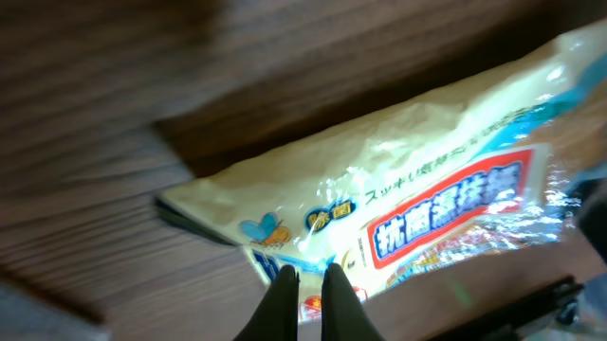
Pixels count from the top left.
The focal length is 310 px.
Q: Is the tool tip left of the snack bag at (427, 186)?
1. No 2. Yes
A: 2
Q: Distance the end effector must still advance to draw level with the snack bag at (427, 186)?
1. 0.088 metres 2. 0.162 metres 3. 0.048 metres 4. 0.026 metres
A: 3
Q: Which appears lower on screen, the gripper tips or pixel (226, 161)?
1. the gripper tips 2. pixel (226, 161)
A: 1
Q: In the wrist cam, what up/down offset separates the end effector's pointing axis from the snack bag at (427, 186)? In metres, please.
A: Up: 0.007 metres
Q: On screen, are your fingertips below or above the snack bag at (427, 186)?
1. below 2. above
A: 1
